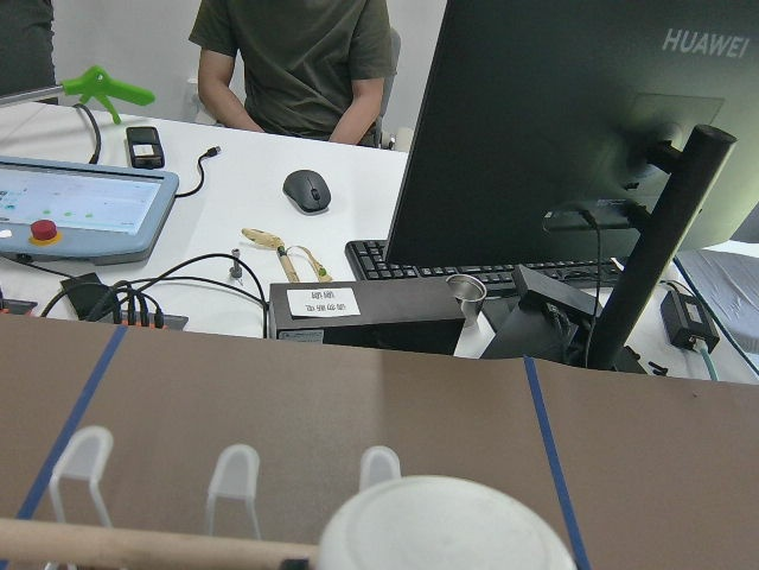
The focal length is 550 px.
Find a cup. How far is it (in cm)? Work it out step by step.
Position in the image: (467, 290)
Edges: (462, 275), (478, 314)
Size in pixels = √((478 - 462)² + (314 - 275)²) = 42 px
Actual size ≈ 5.9 cm
Depth = focal length · actual size / size in pixels = 550 · 5.9 / 42 = 77.3 cm
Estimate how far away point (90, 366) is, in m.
0.475
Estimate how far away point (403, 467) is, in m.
0.447
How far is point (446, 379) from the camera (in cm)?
52.9
